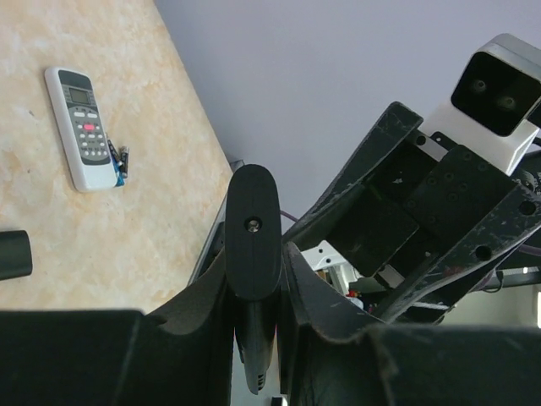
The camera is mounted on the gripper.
What's the camera's distance to pixel (167, 266), in cm? Reply in plain English.
Answer:
The depth is 50.7 cm.
distance from camera to pixel (415, 228), in cm? Reply in plain English.
Answer:
That's 22.9 cm.
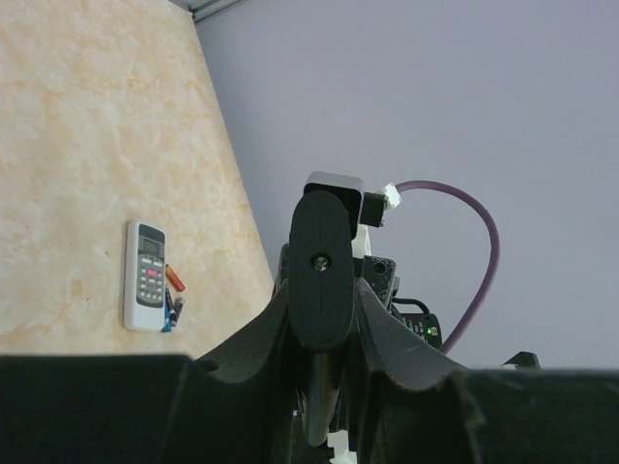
What's the camera's distance to pixel (280, 294), in cm? Reply in plain English.
Answer:
The depth is 13.1 cm.
distance from camera to pixel (289, 285), in cm? Reply in plain English.
Answer:
That's 9.4 cm.
